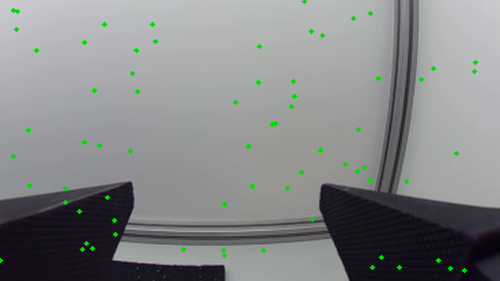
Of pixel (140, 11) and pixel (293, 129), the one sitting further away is pixel (293, 129).
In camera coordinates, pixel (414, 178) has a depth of 0.578 m.
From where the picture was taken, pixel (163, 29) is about 0.539 m away.
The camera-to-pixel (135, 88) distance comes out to 0.573 m.
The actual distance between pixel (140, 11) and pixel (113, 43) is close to 0.082 m.
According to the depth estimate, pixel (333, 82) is 0.603 m from the camera.
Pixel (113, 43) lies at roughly 0.537 m from the camera.
